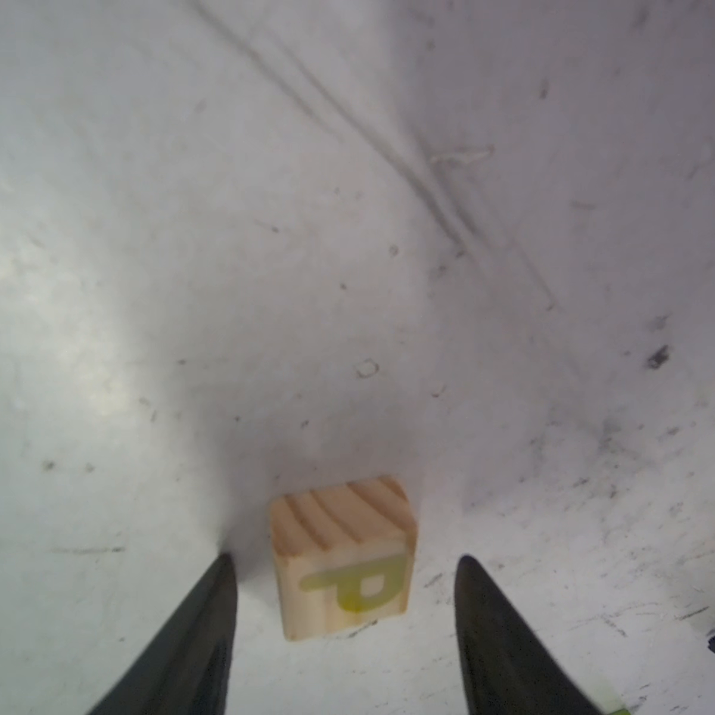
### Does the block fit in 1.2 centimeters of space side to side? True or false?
False.

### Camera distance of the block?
That's 8.0 centimeters.

